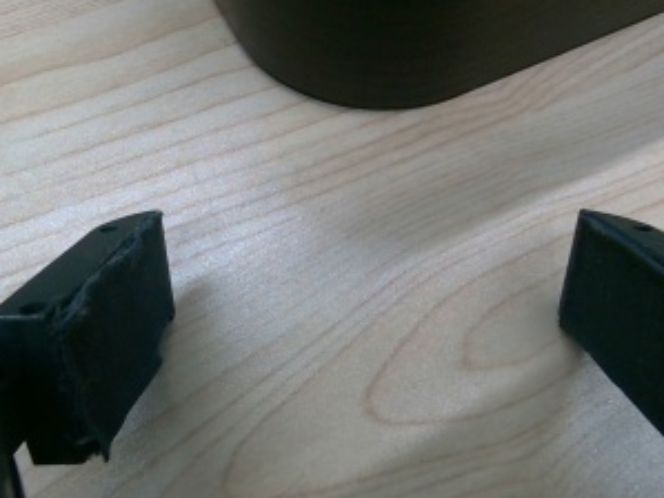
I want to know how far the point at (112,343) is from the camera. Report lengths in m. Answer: 0.070 m
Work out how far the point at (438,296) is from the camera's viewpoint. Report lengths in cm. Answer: 10.1 cm
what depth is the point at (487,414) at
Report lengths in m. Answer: 0.092 m
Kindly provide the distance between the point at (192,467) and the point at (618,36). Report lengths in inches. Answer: 6.0 in
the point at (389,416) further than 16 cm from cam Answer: No
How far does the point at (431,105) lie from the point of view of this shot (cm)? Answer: 12.3 cm
